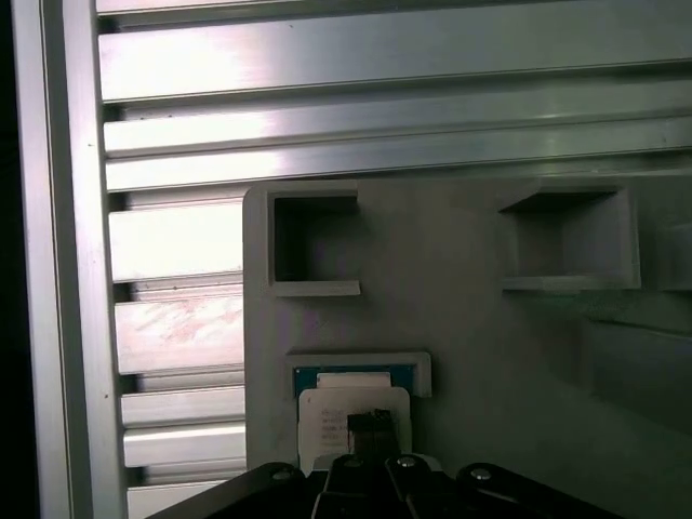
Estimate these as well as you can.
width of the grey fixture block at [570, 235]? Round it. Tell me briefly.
About 5 centimeters across.
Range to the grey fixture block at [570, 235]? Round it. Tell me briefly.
Looks like 17 centimeters.
